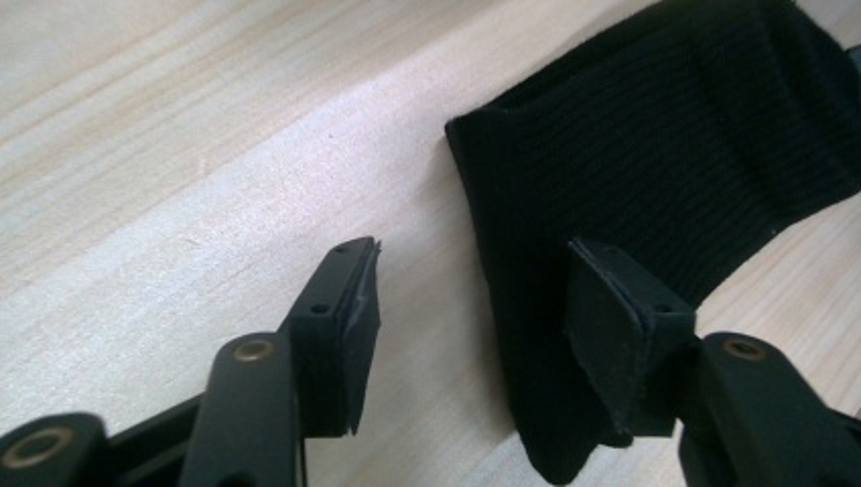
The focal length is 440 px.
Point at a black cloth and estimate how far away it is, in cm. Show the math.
Pixel: (671, 145)
Opposite edges: (515, 88), (716, 286)
Span in pixels = √((716 - 515)² + (286 - 88)²) = 282 px
Physical span ≈ 8.4 cm
Distance from the camera = focal length · physical span / span in pixels = 440 · 8.4 / 282 = 13.1 cm
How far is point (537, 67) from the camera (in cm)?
14.5
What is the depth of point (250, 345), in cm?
6.8
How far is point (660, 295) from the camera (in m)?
0.074
